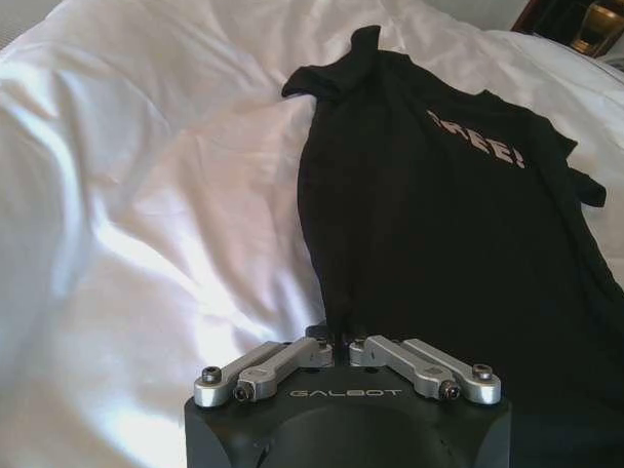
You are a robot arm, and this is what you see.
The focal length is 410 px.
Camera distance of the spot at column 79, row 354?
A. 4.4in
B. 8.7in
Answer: B
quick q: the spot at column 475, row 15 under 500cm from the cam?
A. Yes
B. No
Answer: A
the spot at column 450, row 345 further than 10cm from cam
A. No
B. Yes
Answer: B
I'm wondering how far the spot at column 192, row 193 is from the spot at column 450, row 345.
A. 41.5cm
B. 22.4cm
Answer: B
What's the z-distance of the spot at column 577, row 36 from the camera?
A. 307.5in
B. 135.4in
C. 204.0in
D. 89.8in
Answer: D
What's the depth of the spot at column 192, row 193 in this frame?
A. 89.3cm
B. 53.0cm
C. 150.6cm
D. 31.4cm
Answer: D
